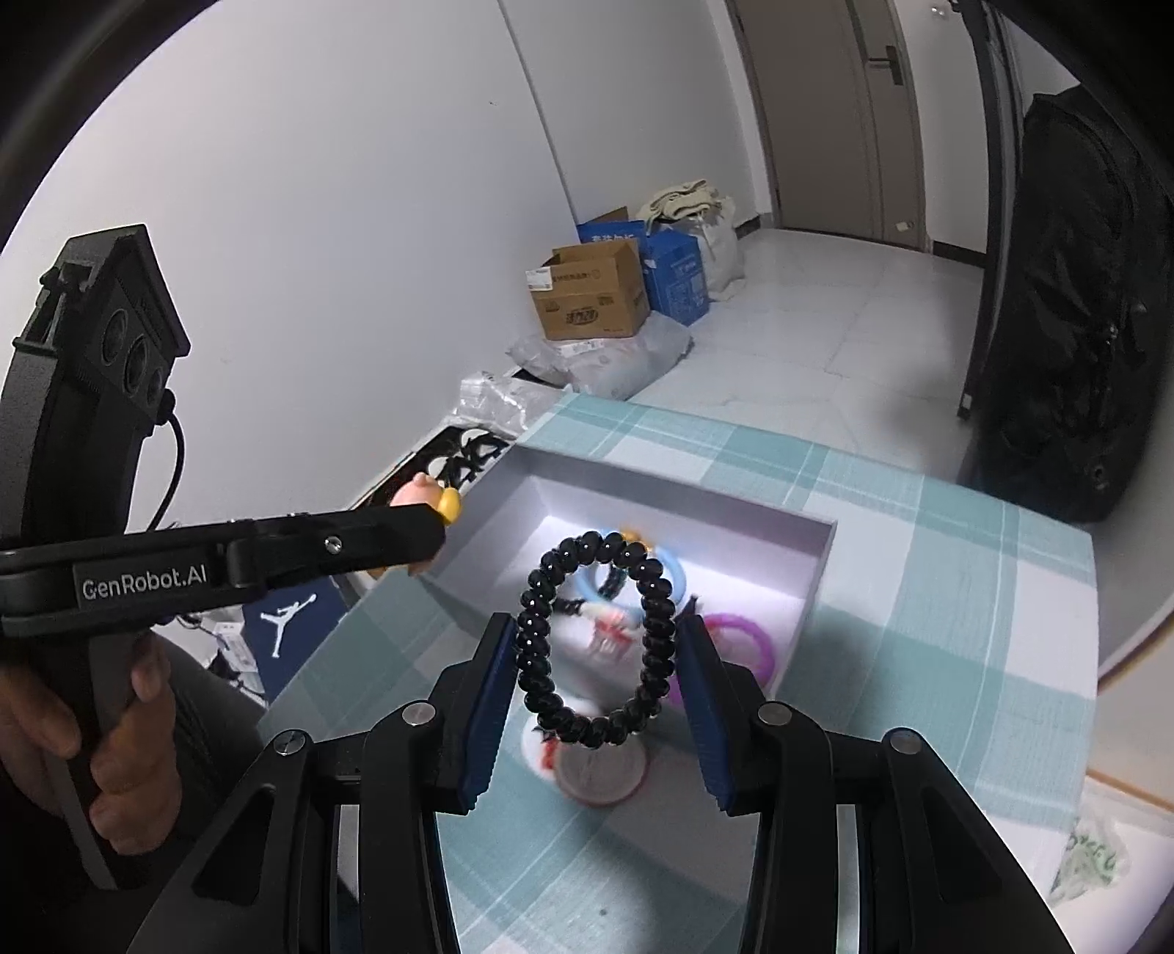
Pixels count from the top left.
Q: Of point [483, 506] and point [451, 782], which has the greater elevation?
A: point [451, 782]
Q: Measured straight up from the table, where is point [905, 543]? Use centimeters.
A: 0.0
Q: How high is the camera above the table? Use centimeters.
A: 20.4
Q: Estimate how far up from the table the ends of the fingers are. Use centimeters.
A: 8.9
